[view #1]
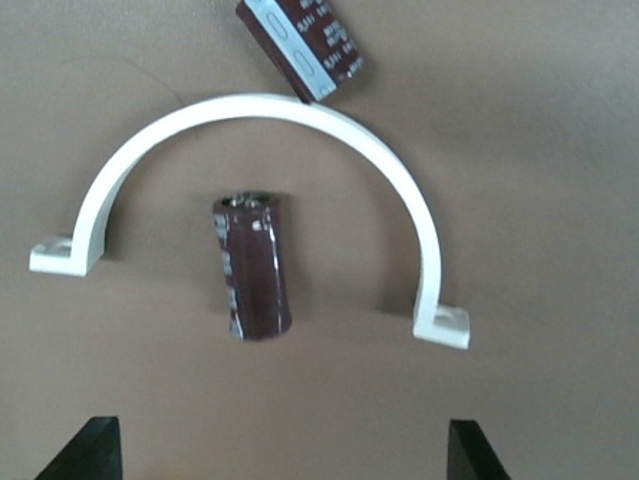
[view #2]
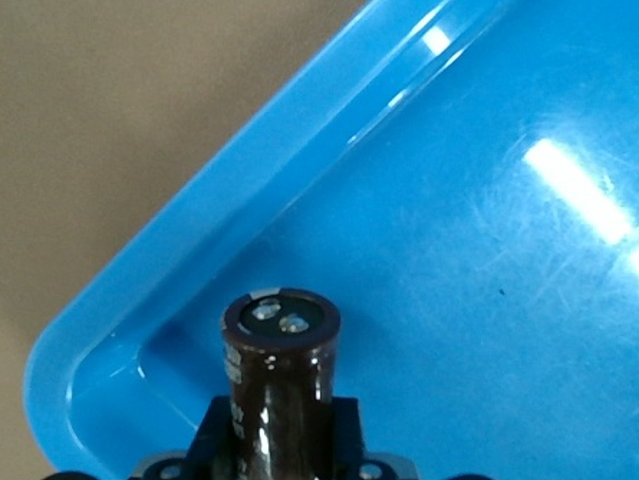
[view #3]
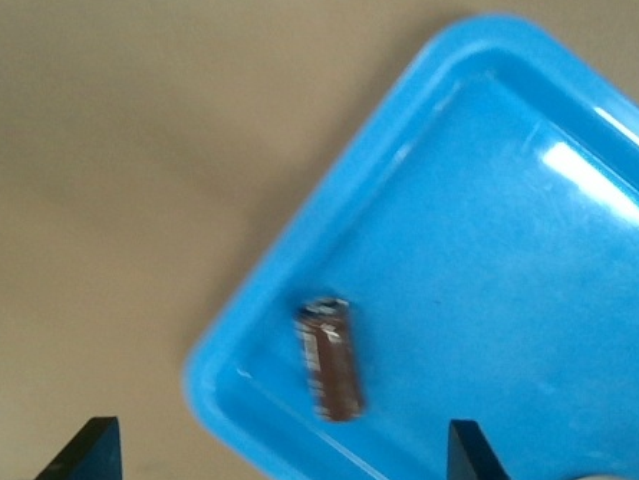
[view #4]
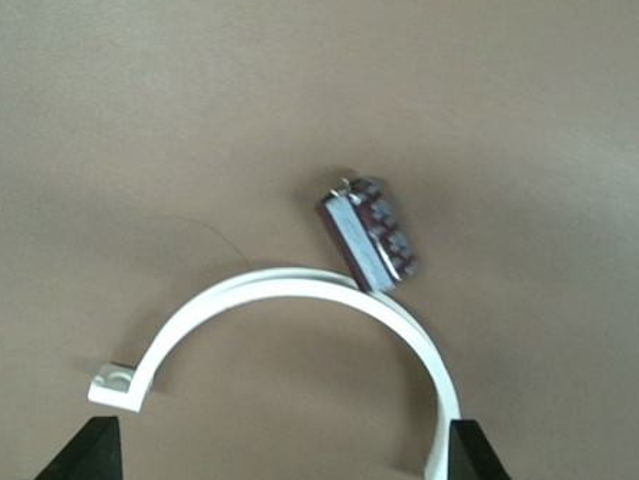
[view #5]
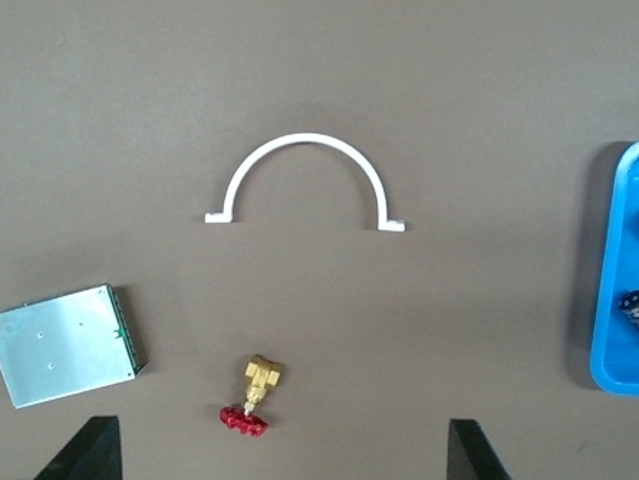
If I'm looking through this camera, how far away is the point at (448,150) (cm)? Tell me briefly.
56.7 cm, roughly.
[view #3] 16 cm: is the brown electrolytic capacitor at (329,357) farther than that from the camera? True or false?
true
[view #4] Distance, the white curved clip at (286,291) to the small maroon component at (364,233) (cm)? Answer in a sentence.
I'd say 4.4 cm.
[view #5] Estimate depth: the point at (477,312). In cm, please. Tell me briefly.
Depth: 58.9 cm.
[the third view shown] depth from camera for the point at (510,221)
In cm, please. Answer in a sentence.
I'd estimate 28.5 cm.
